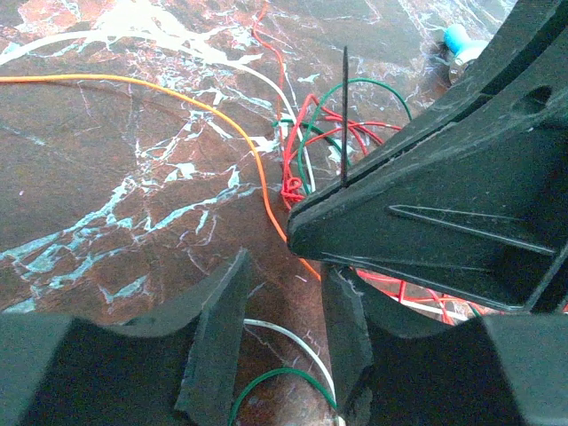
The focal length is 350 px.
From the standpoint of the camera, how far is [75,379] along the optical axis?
0.038 metres

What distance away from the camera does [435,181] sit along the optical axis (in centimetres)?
10.0

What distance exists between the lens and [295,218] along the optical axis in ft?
0.389

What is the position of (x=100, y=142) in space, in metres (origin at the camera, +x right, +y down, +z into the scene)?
(-0.079, -0.031, 0.147)

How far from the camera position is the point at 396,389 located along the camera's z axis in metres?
0.059

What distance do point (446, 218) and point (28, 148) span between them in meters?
0.153

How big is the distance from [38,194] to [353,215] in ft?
0.377

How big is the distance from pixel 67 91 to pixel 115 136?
0.028 meters

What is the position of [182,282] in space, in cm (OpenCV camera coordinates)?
(-4.1, 2.7, 13.7)

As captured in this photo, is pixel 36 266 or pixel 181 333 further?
pixel 36 266

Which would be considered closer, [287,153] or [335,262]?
[335,262]

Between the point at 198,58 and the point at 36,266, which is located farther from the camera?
the point at 198,58

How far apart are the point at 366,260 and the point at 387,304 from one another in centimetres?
3.2

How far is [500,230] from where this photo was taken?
0.339 ft

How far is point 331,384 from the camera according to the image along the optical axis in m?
0.147

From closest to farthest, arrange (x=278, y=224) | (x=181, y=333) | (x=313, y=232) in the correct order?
(x=181, y=333)
(x=313, y=232)
(x=278, y=224)

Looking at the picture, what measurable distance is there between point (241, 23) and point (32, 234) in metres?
0.174

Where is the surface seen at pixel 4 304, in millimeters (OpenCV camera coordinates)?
(-90, 29, 110)

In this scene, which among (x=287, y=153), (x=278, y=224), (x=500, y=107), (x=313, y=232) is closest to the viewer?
(x=500, y=107)

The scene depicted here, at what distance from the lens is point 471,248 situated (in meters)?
0.113

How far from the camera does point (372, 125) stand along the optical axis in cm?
23.6

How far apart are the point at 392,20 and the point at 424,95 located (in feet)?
0.289

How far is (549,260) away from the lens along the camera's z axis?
0.324 feet
